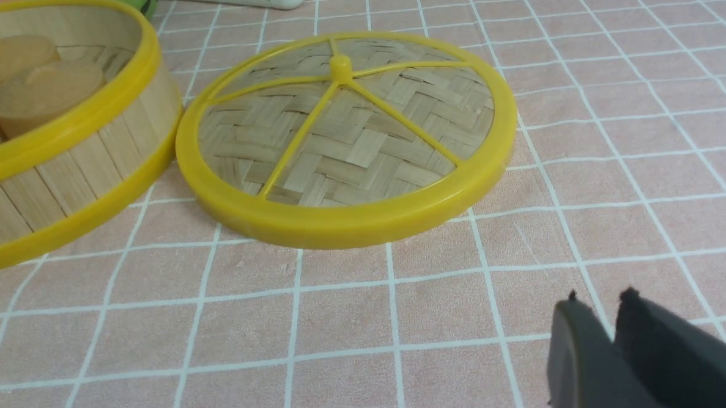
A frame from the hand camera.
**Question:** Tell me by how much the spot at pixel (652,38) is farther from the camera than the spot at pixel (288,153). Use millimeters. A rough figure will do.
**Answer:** 99

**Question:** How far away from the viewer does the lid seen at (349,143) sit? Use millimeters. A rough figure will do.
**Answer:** 330

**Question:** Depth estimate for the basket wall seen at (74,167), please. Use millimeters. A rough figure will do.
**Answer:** 317

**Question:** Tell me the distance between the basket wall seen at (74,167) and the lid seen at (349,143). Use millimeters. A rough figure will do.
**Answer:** 156

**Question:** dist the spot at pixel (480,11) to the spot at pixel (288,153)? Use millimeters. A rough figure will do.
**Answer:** 263

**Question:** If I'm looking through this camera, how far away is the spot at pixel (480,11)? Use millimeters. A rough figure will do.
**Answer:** 495

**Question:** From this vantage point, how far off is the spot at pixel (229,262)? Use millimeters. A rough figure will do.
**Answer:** 308

